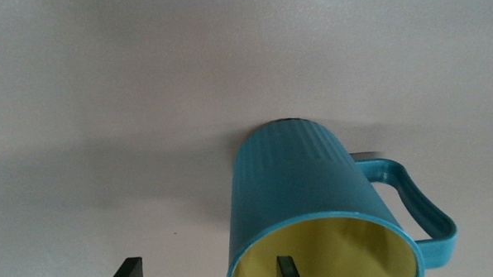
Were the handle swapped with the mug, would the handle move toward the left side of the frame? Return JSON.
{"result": "yes"}

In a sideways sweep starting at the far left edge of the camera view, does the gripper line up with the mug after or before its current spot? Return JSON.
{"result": "after"}

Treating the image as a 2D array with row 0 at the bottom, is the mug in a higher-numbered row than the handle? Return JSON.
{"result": "yes"}

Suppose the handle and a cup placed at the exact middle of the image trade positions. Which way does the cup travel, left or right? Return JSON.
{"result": "right"}

